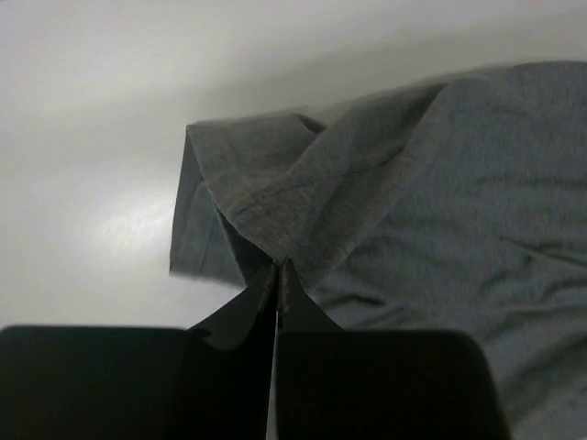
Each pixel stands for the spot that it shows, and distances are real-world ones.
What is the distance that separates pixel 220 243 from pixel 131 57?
5.93 inches

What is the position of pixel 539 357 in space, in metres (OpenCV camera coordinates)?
(0.226, 0.123, 0.327)

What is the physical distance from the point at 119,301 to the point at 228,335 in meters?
0.256

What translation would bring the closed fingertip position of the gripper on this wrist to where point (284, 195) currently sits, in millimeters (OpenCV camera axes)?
(1, -34, 74)

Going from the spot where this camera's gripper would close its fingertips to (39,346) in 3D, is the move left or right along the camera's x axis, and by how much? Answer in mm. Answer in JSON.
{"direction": "left", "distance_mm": 18}

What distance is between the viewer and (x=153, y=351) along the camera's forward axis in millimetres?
33

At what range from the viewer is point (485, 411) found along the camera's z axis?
3.0 cm

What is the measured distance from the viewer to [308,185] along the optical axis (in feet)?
0.753

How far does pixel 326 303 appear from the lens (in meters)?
0.293

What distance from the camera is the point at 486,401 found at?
30 millimetres

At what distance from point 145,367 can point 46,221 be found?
0.299 metres

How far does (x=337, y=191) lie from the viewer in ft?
0.802

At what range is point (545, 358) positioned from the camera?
32.8cm

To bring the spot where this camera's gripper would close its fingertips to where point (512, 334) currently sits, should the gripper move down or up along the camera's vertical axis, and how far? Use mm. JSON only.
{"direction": "down", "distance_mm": 82}

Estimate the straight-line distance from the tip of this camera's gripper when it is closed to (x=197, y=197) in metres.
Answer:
0.144

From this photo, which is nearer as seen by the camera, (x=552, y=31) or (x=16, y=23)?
(x=16, y=23)

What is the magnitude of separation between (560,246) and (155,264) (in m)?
0.342

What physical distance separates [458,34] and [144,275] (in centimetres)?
31.6

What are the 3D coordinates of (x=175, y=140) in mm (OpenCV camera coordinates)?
(-90, -63, 273)

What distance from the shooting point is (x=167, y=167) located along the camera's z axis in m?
0.276

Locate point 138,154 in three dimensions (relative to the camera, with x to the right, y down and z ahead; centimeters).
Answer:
(-11.8, -5.2, 27.2)

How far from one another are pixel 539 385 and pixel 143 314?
0.361 metres

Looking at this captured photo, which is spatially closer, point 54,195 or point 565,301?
point 54,195

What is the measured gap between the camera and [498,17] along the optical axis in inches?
11.21

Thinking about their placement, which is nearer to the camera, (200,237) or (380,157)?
(380,157)
